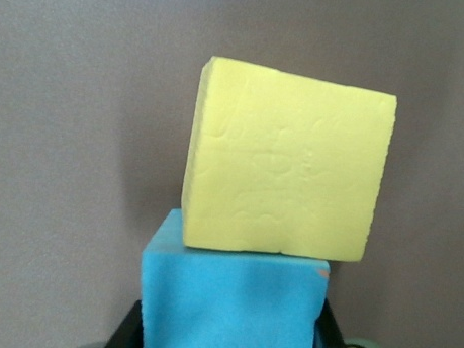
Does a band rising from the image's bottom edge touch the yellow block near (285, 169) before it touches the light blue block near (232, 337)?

No.

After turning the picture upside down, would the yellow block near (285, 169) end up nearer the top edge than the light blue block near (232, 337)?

No.

